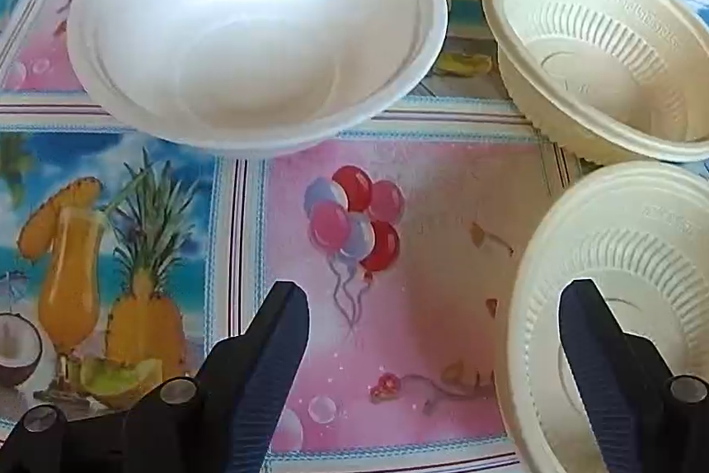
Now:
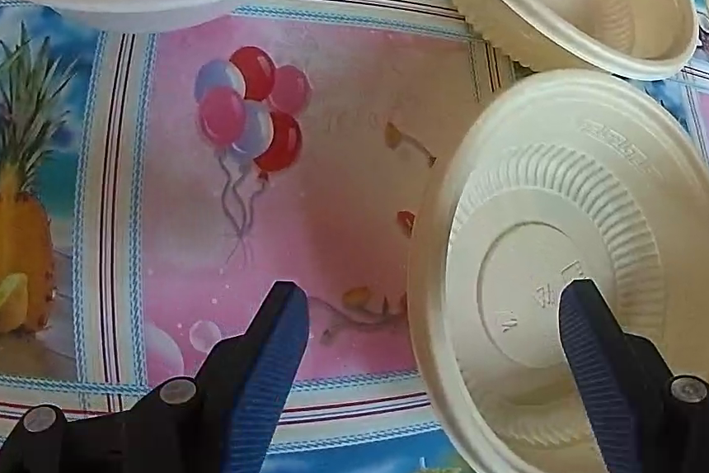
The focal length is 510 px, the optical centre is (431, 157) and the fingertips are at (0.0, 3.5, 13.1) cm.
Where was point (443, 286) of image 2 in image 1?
[524, 358]
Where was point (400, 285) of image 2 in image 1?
[489, 360]
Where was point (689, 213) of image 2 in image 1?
out of view
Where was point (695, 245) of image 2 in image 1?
out of view
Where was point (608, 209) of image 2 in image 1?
[674, 280]
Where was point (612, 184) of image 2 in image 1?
[676, 258]
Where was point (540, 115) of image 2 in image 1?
[603, 205]
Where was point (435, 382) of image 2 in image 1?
[520, 440]
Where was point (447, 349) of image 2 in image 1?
[529, 411]
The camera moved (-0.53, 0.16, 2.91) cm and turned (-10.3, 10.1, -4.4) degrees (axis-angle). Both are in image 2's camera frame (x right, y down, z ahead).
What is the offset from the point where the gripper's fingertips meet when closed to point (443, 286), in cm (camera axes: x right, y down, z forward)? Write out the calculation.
In image 1: (524, 358)
Lens distortion: too large to triangulate
Depth ≈ 12.0 cm
Right of the camera = (x - centre x) · depth / focal length = (443 - 431) · 12.0 / 510 = 0.3 cm
Down from the camera = (y - centre y) · depth / focal length = (286 - 157) · 12.0 / 510 = 3.0 cm
From the fingertips = (right, down, depth) - fingertips = (0.3, 3.0, 12.0) - (0.0, 3.5, 13.1) = (0.3, -0.5, -1.1) cm
Between the fingers? yes
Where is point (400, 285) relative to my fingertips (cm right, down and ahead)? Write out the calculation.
In image 1: (489, 360)
Lens distortion: too large to triangulate
Depth ≈ 16.5 cm
Right of the camera = (x - centre x) · depth / focal length = (400 - 431) · 16.5 / 510 = -1.0 cm
Down from the camera = (y - centre y) · depth / focal length = (285 - 157) · 16.5 / 510 = 4.1 cm
From the fingertips = (right, down, depth) - fingertips = (-1.0, 4.1, 16.5) - (0.0, 3.5, 13.1) = (-1.0, 0.6, 3.4) cm
Between the fingers? no
